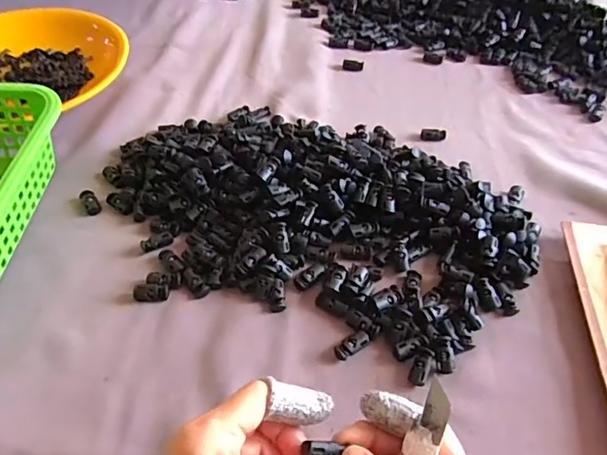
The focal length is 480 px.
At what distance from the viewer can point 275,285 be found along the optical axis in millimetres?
399

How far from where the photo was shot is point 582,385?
357 millimetres

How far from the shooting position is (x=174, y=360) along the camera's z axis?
36.2cm

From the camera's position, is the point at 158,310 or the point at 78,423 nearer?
the point at 78,423

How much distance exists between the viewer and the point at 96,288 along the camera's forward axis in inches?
15.96

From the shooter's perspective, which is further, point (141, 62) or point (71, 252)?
point (141, 62)

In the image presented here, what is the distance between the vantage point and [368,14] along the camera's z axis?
702 mm

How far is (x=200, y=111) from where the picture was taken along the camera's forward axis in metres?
0.560

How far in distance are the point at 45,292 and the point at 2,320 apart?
1.42 inches

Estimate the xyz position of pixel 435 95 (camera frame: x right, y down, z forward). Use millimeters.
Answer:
(164, -164, 601)

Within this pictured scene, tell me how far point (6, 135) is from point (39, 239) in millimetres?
123

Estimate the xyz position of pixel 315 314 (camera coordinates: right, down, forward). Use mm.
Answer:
(10, 71, 393)

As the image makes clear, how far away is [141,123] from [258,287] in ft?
0.880

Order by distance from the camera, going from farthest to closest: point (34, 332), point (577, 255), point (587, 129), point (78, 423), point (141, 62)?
1. point (141, 62)
2. point (587, 129)
3. point (577, 255)
4. point (34, 332)
5. point (78, 423)

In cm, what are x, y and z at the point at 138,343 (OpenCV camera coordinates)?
(-12.7, 9.0, 37.3)

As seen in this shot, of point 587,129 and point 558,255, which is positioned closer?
point 558,255

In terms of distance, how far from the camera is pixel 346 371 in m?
0.366

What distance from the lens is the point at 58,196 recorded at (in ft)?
1.545

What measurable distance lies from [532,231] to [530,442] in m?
0.192

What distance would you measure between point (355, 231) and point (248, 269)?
0.102 m

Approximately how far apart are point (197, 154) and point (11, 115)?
0.183 metres

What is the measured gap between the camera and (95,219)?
45.3cm

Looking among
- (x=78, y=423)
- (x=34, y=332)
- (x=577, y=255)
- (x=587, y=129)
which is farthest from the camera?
(x=587, y=129)
